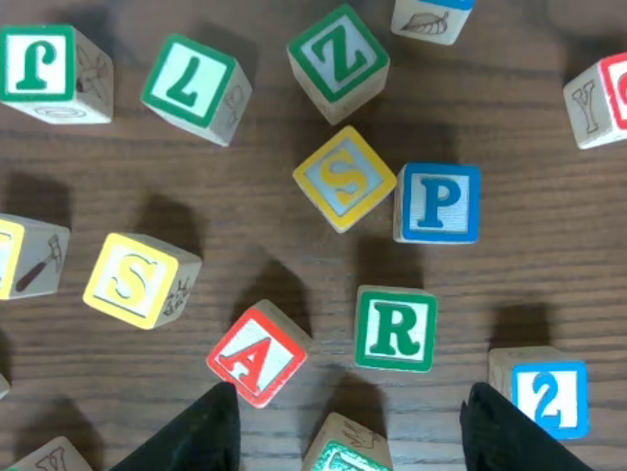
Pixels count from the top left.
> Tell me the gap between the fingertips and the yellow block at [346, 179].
Around 3.9 inches to the yellow block at [346, 179].
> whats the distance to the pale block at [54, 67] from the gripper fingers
6.8 inches in a straight line.
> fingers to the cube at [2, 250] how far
6.2 inches away.
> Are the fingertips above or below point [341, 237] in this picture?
In the picture, the fingertips are below point [341, 237].
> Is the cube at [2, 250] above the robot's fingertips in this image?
Yes.
